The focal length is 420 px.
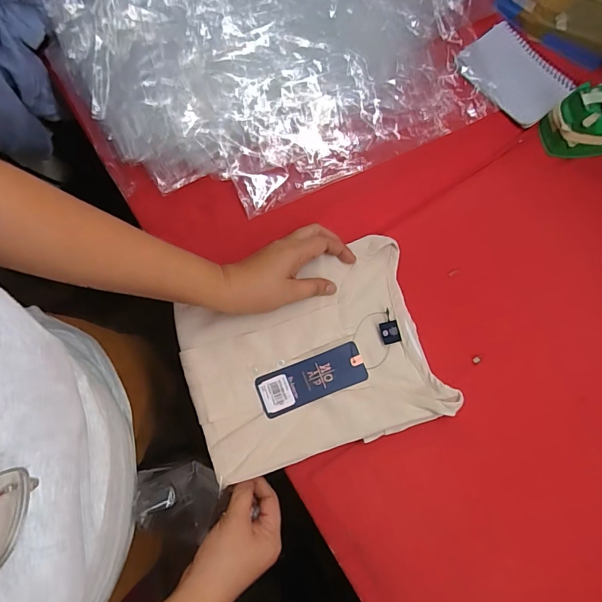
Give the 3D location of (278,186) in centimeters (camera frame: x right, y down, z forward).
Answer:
(-2.9, -14.9, 53.8)

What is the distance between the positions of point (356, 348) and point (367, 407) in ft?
0.214

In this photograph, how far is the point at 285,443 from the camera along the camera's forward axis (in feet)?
1.474

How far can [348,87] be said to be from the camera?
1.758ft

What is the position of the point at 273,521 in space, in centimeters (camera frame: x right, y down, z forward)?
(-2.9, 23.2, 43.7)

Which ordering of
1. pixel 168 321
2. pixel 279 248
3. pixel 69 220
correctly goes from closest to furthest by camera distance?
pixel 69 220
pixel 279 248
pixel 168 321

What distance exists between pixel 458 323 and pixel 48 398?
42.0 centimetres

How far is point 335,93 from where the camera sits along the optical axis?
53.6 centimetres

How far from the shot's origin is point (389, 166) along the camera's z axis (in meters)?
0.532

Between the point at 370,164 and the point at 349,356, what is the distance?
0.252 metres

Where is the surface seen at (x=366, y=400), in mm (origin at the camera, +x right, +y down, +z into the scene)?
(72, 109, 458)

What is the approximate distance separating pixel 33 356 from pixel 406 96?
1.677 ft

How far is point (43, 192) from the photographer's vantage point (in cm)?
34.0

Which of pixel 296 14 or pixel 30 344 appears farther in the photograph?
pixel 296 14

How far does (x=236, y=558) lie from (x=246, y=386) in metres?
0.166

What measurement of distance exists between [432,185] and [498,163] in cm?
8.6

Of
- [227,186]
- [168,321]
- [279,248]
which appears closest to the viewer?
[279,248]

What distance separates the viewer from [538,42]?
21.32 inches

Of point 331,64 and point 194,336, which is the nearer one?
point 194,336

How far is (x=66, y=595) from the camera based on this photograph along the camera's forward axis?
22.4 cm

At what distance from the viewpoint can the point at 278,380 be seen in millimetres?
464

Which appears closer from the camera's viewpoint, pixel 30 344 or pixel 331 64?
pixel 30 344

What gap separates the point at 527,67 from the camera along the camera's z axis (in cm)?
53.8
